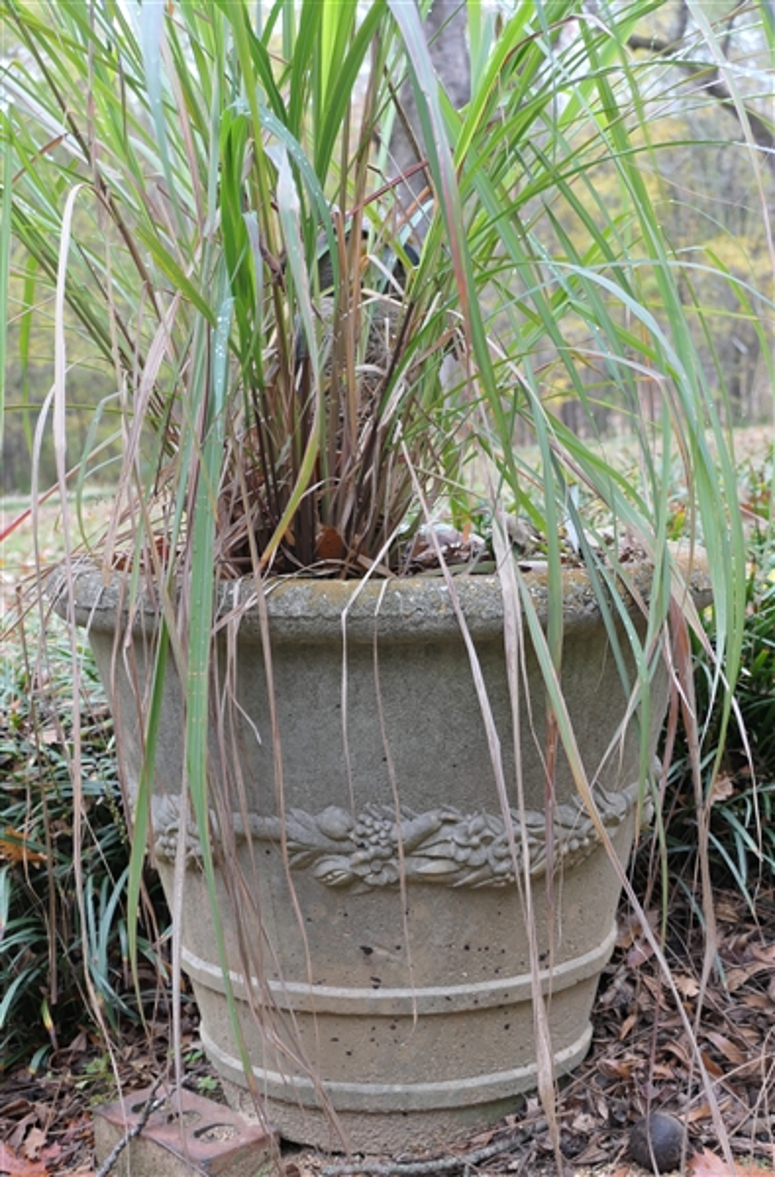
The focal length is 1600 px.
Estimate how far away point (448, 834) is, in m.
1.59
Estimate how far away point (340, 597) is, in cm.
151.3
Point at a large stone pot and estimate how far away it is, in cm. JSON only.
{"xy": [371, 875], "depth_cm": 159.9}
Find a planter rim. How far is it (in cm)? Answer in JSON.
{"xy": [373, 603], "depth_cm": 151.1}
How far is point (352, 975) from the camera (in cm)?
163.4
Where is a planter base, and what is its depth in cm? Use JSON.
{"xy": [393, 1042], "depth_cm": 165.1}
